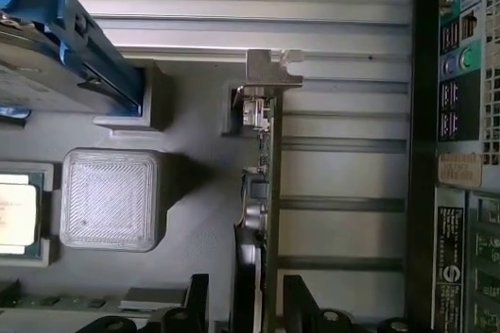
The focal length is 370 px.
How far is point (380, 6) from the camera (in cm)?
25.4
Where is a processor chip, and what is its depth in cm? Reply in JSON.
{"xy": [3, 209], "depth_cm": 23.1}
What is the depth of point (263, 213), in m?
0.167
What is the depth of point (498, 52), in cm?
18.1
